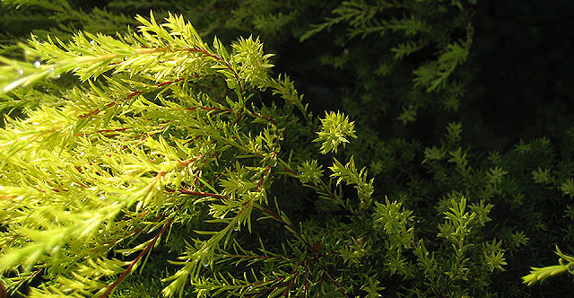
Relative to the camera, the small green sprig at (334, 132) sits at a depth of 279 mm.
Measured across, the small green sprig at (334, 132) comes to 22 mm.
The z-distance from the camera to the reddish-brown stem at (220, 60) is 284 mm.
